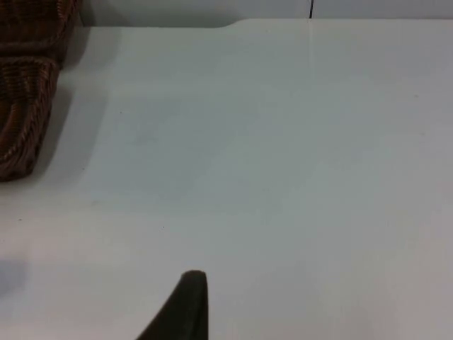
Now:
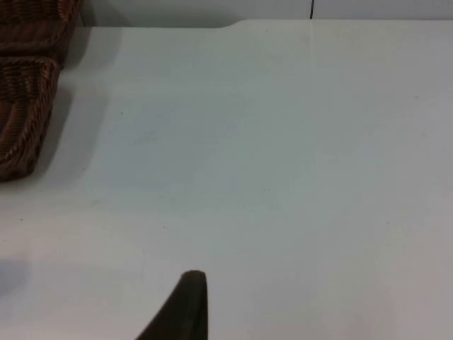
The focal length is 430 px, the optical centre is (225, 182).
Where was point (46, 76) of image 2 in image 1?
[45, 76]
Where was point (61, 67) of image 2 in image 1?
[61, 67]
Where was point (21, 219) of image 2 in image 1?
[20, 220]
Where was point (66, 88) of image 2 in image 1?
[66, 88]
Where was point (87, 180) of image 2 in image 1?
[86, 181]
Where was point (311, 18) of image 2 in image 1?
[310, 18]
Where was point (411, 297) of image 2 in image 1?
[411, 297]
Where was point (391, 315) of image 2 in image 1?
[391, 315]
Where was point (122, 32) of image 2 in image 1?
[121, 31]
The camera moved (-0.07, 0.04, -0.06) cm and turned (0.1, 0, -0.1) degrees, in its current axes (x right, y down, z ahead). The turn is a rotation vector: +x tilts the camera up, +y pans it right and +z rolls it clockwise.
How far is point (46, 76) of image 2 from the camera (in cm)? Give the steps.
Same point in image 1: (45, 76)
Lens distortion: small
Corrected for the turn = (45, 76) rotated by (-0.1, 0, 0.1) degrees = (45, 76)
Shift in x = 45 - 46 = -1 px, too small to triangulate
Depth by eye: about 54.4 cm
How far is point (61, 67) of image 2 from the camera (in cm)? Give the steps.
Same point in image 1: (61, 67)
Lens distortion: small
Corrected for the turn = (61, 67) rotated by (-0.1, 0, 0.1) degrees = (61, 68)
Shift in y = 68 - 67 = 1 px, too small to triangulate
Depth by eye: about 66.1 cm
